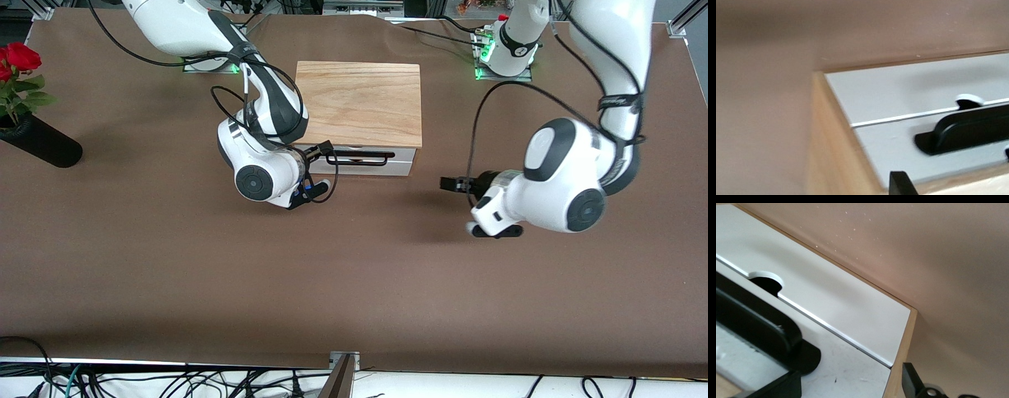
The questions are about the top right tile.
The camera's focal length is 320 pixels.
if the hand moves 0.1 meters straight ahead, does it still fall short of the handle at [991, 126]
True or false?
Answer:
True
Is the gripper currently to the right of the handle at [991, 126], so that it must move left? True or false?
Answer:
False
